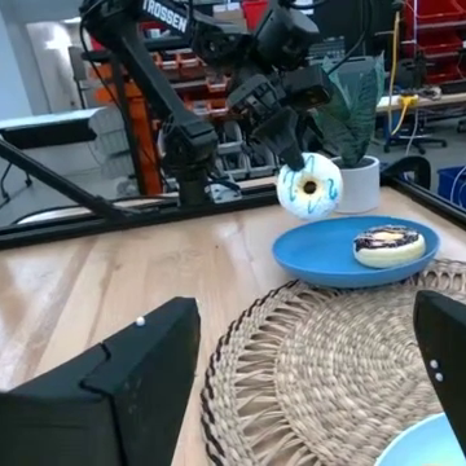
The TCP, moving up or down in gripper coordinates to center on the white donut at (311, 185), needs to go 7 centimeters down.
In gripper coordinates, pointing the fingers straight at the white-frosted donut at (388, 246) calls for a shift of 12 centimeters to the right and 12 centimeters down.
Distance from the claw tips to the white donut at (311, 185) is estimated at 42 centimeters.
